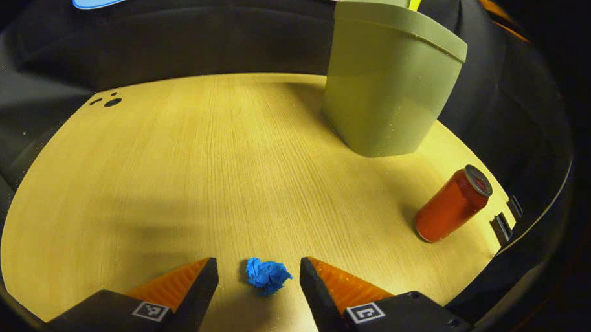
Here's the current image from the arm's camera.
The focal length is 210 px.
From where the camera stands, is pixel (134, 165) or pixel (225, 306) closer?
pixel (225, 306)
Please tell me the depth of pixel (335, 140) as seen from the camera.
355 mm
How far away does pixel (307, 188) sit from the point where this was shot?
261 mm
Find the distance between pixel (107, 155) and the camera.
229 mm
Please give distance of pixel (316, 202) from pixel (134, 165).
260 mm
In this picture, how far from the camera is pixel (316, 202)?
247 mm
